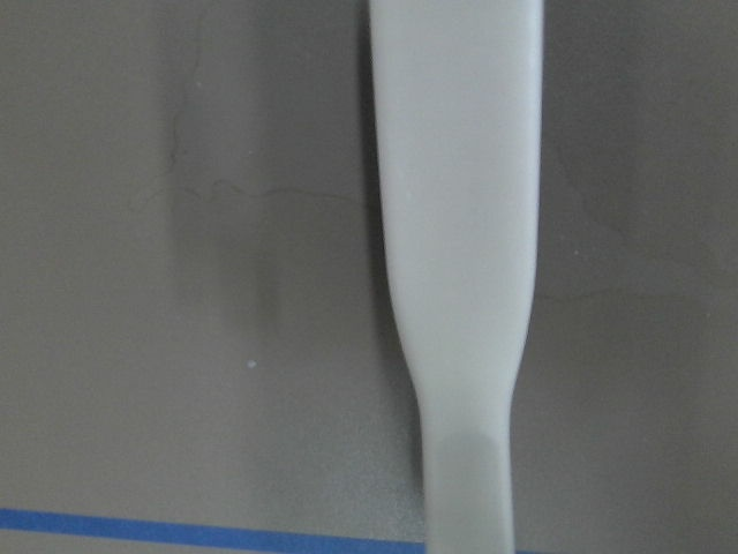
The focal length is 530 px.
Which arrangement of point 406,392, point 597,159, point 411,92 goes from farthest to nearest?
point 406,392, point 597,159, point 411,92

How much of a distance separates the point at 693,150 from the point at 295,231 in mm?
136

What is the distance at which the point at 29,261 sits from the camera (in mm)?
197

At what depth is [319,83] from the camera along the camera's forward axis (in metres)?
0.176

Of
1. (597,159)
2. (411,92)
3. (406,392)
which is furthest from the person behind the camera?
(406,392)

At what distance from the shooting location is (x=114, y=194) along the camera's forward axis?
0.620 feet

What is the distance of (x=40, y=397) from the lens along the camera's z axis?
8.33 inches

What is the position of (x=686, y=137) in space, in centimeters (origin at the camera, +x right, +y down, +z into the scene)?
(10.4, -4.5, 17.5)

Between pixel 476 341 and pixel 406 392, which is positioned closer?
pixel 476 341

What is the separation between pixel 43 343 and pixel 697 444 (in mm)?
254

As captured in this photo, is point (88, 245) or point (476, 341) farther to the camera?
point (88, 245)

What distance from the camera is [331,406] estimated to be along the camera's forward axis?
20.6 cm

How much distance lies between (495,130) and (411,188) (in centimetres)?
2.9

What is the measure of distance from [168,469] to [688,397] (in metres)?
0.204

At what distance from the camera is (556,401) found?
0.659 feet

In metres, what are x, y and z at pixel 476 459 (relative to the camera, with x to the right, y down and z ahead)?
(0.036, 0.062, 0.180)

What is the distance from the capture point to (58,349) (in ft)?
0.675

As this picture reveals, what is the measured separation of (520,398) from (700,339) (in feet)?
0.220

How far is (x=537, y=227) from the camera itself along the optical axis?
0.603 feet

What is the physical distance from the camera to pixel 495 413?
0.178 metres

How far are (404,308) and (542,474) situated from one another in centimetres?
9.7

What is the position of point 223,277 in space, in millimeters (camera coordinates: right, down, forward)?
(-54, 1, 195)
